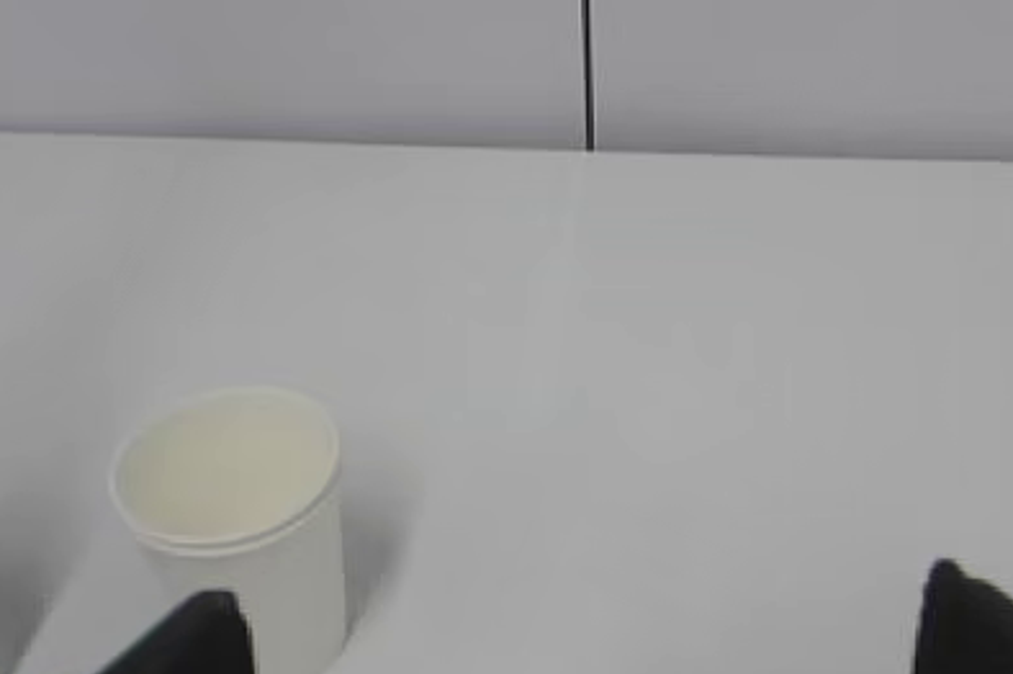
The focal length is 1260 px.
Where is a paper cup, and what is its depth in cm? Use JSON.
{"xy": [224, 487], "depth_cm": 45.3}
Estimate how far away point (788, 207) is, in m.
0.694
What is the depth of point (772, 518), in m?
0.509
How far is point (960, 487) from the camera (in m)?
0.521
